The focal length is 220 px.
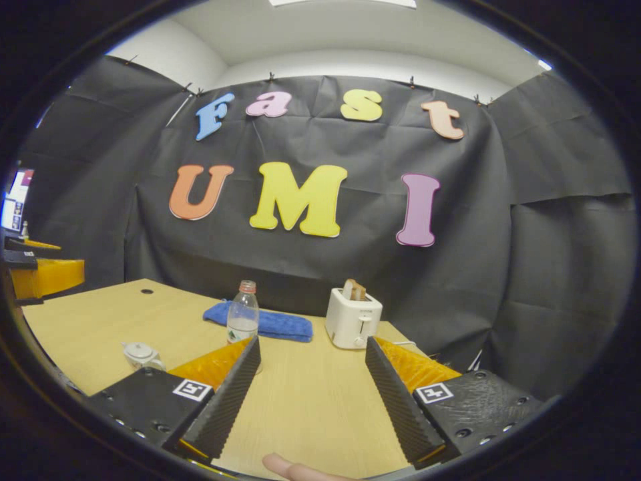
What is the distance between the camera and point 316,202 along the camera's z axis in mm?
828

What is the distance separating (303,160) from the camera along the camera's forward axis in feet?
2.825

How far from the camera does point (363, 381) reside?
0.386 metres

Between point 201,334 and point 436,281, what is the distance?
2.700 feet

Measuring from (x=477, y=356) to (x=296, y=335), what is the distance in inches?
28.70

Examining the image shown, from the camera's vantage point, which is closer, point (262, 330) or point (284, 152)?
point (262, 330)

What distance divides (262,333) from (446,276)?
0.688 meters

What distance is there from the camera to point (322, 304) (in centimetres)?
81.9

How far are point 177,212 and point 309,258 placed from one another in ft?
2.401

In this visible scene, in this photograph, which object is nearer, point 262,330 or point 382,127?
point 262,330

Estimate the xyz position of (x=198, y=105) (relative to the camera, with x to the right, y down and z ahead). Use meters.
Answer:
(-0.861, -1.102, 1.043)

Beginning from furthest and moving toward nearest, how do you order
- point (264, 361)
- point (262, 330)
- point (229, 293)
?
1. point (229, 293)
2. point (262, 330)
3. point (264, 361)

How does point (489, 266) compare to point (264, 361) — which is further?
point (489, 266)

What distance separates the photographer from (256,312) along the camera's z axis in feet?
1.289

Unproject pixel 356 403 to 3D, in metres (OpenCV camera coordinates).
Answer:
(0.070, 0.356, 0.297)

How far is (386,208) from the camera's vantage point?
776 millimetres

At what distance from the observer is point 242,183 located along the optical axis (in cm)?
89.4

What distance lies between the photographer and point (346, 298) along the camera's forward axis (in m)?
0.669

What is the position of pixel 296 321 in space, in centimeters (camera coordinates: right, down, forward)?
(-8.1, 31.4, 68.4)

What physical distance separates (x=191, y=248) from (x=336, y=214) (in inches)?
26.73

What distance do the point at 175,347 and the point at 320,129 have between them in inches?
42.76

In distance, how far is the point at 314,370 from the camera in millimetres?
420

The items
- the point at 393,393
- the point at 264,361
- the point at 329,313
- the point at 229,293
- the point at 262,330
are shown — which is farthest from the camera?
the point at 229,293
